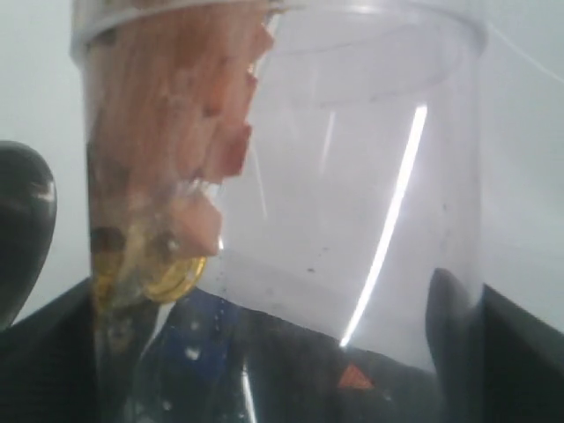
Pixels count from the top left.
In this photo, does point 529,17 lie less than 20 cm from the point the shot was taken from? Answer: nope
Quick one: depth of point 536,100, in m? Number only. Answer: 0.414
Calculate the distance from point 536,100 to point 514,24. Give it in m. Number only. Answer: 0.073
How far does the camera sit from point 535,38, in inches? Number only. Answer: 15.8
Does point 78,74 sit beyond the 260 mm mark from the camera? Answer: yep
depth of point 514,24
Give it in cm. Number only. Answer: 39.9
